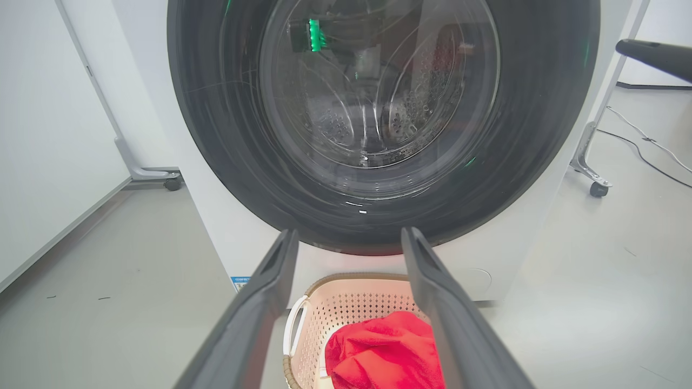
From the camera's point of view, is pixel <226, 88> more than 10cm away? Return a boolean.

true

From the camera's point of view, is pixel <385, 344> more than 30cm away? Return a boolean.

true

From the camera's point of view, is pixel <507, 147> more than 71cm away? Return a boolean.

false

From the camera's point of view, is pixel <599, 164> more than 190cm away? Return a boolean.

false

From the camera's point of view, is pixel <315, 356> more than 110cm away? Return a boolean.

false

